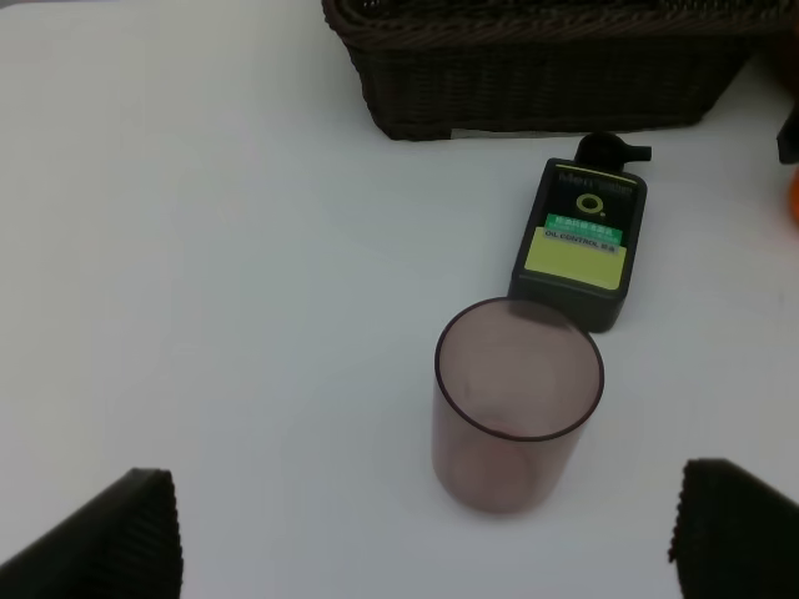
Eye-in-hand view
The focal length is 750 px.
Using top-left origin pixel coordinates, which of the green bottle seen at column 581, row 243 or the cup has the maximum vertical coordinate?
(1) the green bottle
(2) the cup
(2)
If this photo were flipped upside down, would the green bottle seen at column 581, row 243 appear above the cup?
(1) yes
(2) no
(2)
